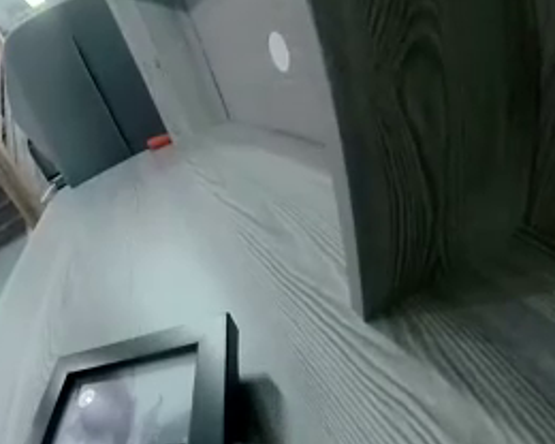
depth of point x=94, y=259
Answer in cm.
31 cm

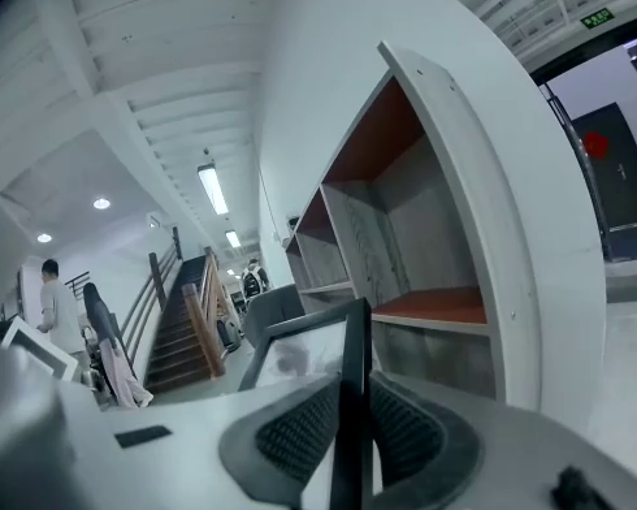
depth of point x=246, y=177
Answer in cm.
295 cm

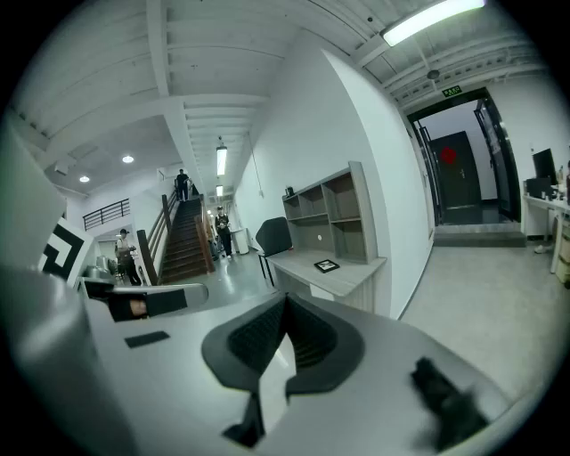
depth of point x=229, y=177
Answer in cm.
397 cm

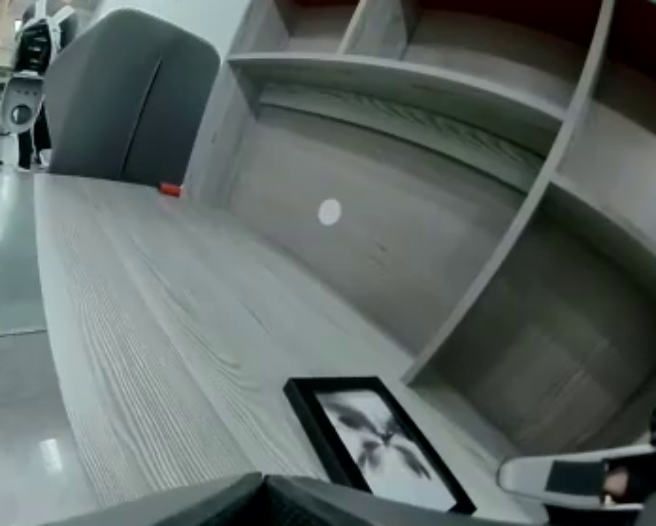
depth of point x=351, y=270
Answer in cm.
53 cm

